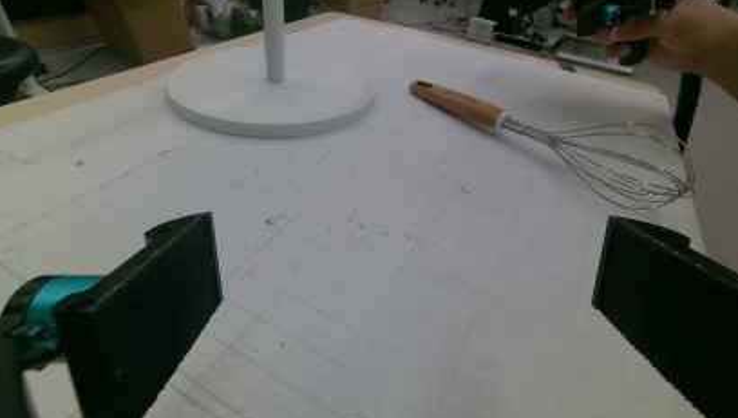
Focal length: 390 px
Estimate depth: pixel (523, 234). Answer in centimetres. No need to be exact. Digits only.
27
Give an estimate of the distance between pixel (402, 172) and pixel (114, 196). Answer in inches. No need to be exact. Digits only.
8
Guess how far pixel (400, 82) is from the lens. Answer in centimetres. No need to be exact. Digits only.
49
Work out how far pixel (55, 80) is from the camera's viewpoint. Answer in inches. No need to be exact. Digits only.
66
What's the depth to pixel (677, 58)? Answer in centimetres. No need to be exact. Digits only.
39
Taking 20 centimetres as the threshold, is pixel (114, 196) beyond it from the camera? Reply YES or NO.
YES
